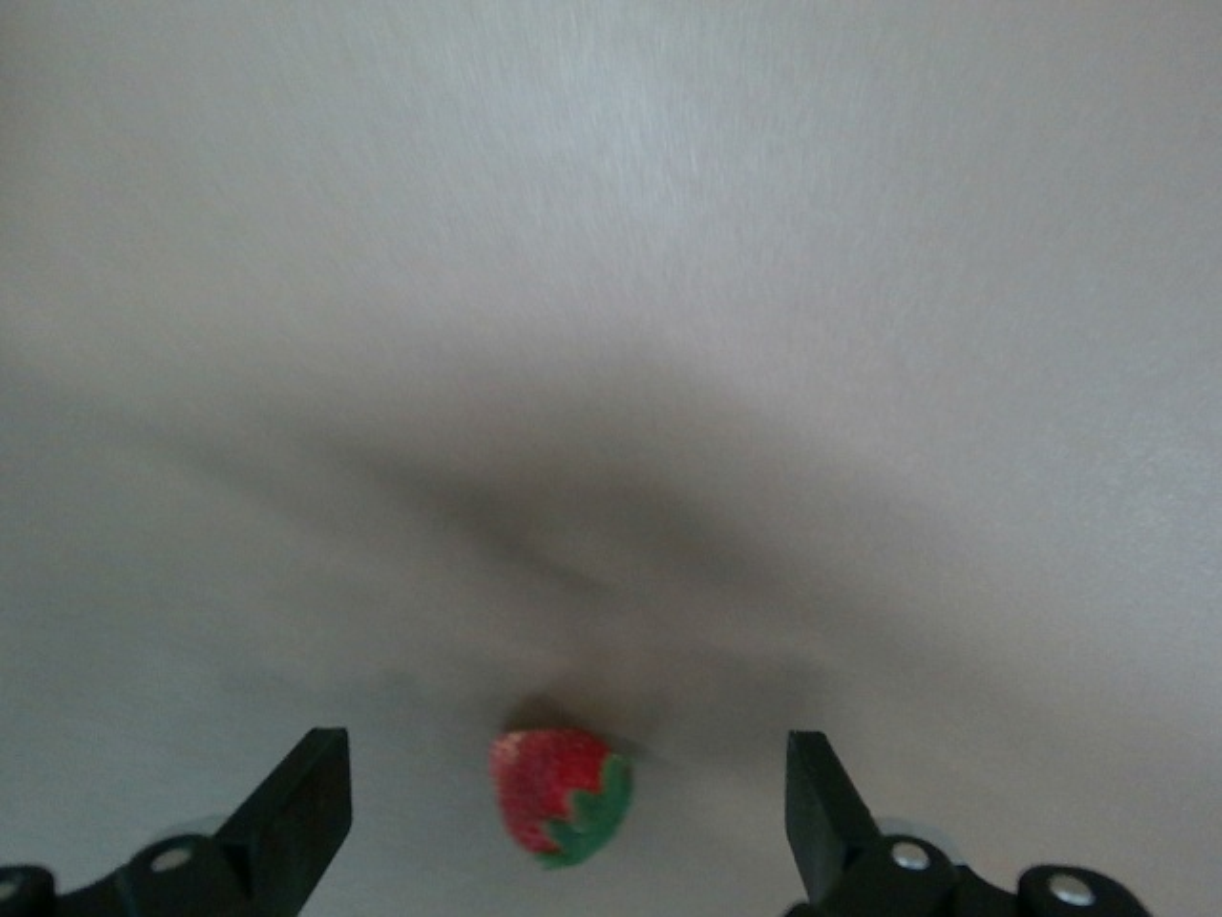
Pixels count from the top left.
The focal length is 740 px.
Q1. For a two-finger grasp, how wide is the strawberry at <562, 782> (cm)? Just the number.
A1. 3.2

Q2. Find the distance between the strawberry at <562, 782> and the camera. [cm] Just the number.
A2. 17.2

